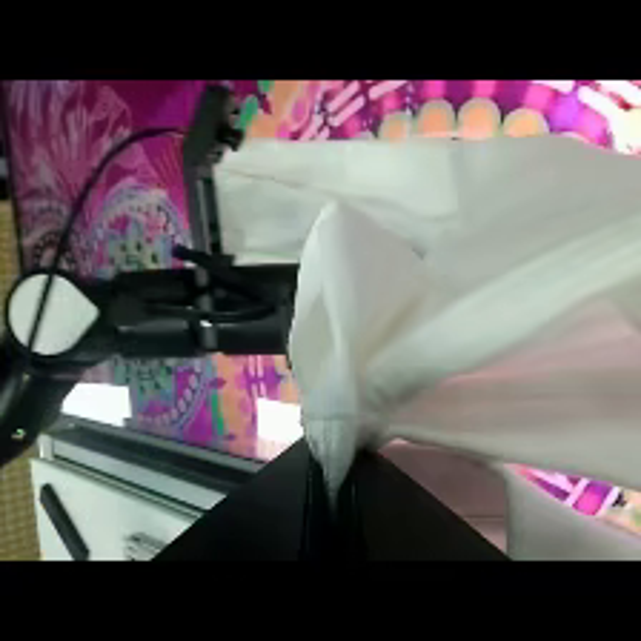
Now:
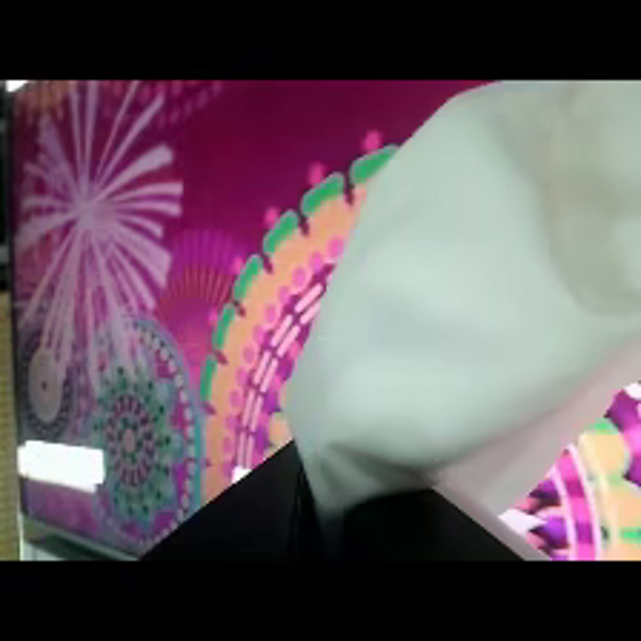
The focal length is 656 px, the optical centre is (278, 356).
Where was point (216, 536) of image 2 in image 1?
on the gripper
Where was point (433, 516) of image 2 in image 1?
on the gripper
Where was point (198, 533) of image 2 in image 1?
on the gripper
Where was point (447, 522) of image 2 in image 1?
on the gripper
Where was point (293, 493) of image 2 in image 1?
on the gripper
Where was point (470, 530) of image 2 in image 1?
on the gripper
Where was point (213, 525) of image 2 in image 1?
on the gripper
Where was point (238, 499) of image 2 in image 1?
on the gripper
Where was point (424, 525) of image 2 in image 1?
on the gripper
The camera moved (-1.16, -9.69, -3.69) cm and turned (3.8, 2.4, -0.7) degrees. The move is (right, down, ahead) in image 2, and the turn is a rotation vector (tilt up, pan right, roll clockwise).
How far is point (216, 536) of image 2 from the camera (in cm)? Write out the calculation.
Same point in image 1: it moves with the camera, so can't triangulate
Depth by eye ≈ 10.9 cm
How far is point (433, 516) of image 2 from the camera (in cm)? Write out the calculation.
Same point in image 1: it moves with the camera, so can't triangulate
Depth by eye ≈ 11.6 cm
